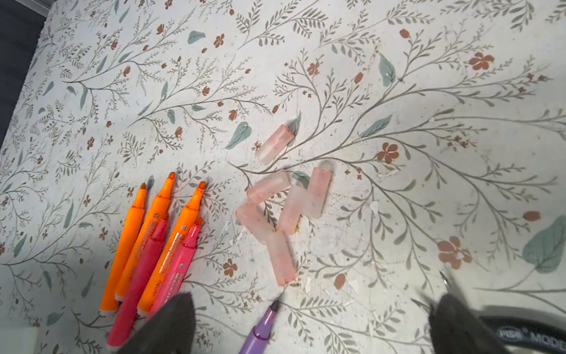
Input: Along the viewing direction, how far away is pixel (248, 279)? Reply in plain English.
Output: In camera coordinates, pixel (248, 279) has a depth of 0.273 metres.
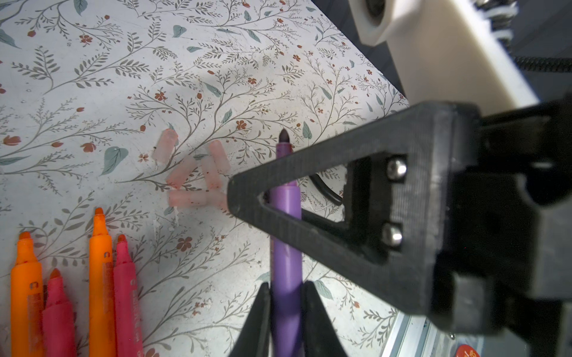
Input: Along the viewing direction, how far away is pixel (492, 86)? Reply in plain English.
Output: In camera coordinates, pixel (492, 86) has a depth of 0.071 metres.
